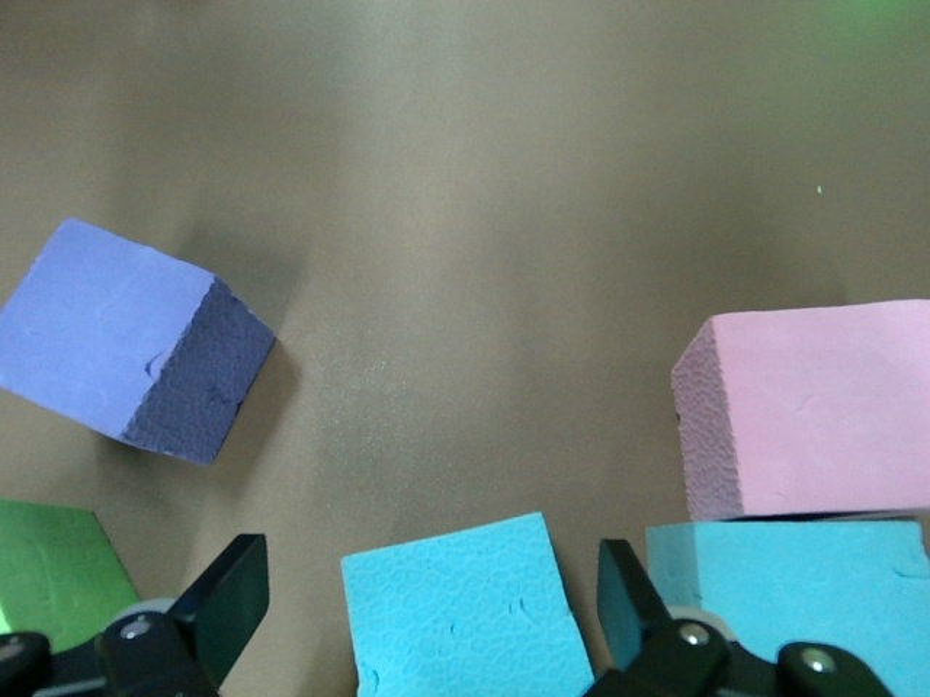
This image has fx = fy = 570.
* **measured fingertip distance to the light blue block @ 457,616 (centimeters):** 1.8
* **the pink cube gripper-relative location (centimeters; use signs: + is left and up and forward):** -10.5, +4.8, -0.2
